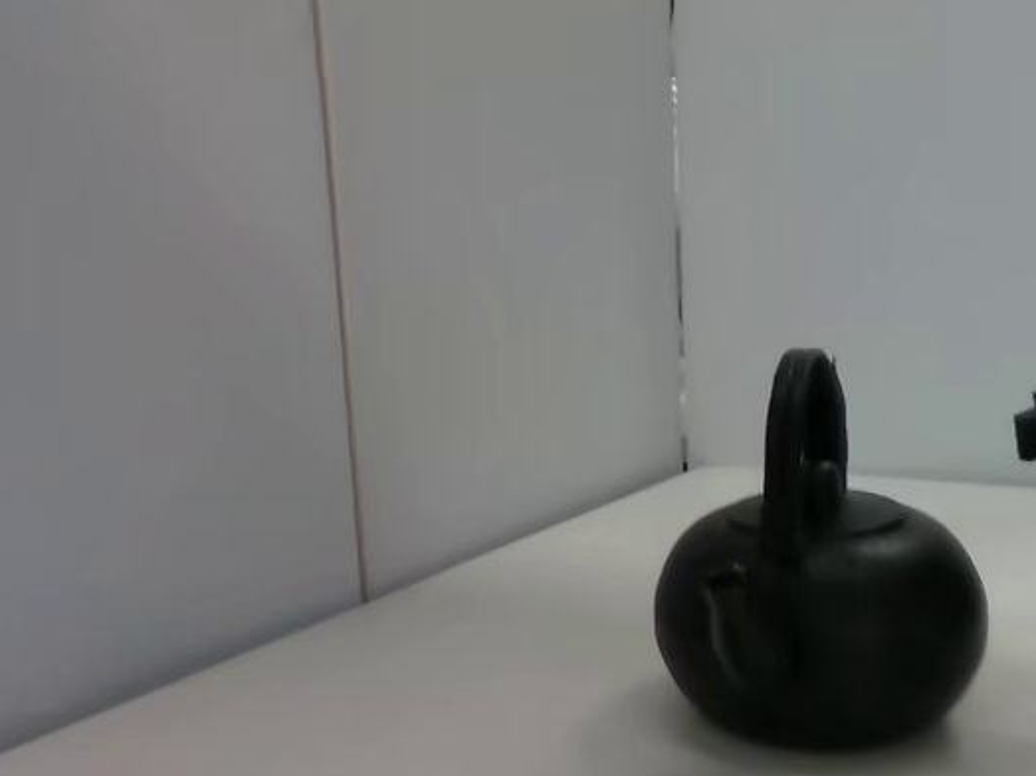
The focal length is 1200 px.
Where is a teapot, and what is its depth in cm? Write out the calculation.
Location: (825, 614)
Opposite edges: (718, 509), (979, 658)
Size in the image = √((979 - 718)² + (658 - 509)²) = 301 px
Real size ≈ 11.7 cm
Distance = focal length × real size / size in the image = 1200 × 11.7 / 301 = 46.6 cm
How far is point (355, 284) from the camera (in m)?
0.683
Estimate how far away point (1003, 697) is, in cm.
51.6
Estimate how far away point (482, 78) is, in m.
0.763
